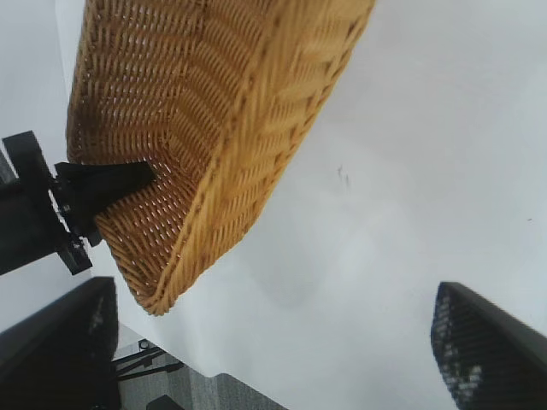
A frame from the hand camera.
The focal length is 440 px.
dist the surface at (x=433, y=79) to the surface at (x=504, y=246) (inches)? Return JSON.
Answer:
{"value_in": 4.2}
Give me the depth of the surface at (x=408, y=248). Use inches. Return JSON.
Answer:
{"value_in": 11.7}
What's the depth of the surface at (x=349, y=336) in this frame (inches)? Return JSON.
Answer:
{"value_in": 13.9}
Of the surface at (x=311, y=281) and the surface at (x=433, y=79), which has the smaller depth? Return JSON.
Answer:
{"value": "surface at (x=433, y=79)"}
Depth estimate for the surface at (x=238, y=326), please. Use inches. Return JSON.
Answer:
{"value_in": 18.6}
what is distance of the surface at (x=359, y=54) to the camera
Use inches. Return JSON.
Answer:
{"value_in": 11.8}
